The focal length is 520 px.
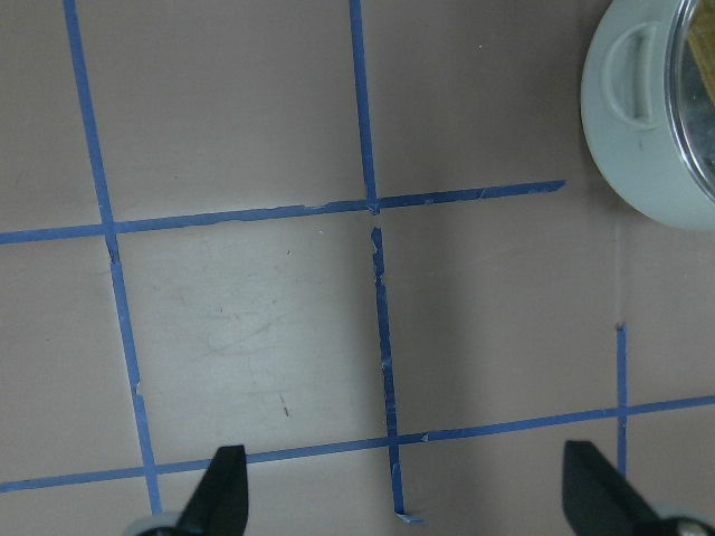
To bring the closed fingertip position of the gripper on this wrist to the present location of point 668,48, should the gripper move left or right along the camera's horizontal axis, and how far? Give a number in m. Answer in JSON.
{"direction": "right", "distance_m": 0.193}

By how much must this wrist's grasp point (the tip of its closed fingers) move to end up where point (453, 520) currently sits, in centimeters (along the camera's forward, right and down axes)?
(37.9, 8.4, 20.4)

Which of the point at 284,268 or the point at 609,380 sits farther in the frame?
the point at 609,380

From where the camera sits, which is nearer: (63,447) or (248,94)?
(248,94)

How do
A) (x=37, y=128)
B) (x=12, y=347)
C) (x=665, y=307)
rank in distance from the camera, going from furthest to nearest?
(x=665, y=307), (x=12, y=347), (x=37, y=128)

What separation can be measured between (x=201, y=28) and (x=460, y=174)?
25.9cm

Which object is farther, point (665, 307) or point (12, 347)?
point (665, 307)

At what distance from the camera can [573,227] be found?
496 millimetres

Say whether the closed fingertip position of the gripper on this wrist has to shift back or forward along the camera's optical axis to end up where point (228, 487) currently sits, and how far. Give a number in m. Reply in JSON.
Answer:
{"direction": "back", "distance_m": 0.034}

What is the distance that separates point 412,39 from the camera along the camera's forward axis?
45.6 cm

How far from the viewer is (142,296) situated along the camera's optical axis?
47.5cm

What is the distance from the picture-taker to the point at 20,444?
19.29 inches

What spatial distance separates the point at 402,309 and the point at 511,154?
176 mm

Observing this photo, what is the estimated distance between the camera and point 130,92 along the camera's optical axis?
44.5cm

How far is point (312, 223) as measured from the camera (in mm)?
476

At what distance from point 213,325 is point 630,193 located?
1.269 ft

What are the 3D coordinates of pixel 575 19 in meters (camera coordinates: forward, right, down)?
(0.463, 0.193, -0.225)

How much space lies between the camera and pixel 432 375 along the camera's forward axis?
511mm

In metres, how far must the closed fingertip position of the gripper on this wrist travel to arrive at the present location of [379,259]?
0.333

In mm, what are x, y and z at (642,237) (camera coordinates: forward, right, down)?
(503, 274, -32)

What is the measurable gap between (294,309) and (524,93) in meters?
0.290

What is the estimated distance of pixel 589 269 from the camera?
1.655ft

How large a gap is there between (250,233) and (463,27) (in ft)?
0.865

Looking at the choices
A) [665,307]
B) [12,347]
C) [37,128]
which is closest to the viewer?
[37,128]

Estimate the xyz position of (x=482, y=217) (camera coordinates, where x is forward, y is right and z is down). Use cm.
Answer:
(48.7, 11.4, -5.0)

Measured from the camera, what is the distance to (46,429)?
48.9 cm

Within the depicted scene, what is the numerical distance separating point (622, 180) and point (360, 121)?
9.04 inches
